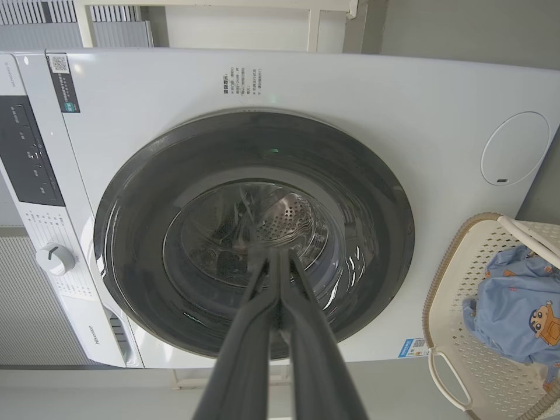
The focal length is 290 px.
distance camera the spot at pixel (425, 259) About 500 mm
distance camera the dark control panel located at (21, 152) About 351 mm
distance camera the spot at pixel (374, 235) About 419 mm
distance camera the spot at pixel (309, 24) About 1020 mm
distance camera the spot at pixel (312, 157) About 353 mm
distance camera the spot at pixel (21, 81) About 325 mm
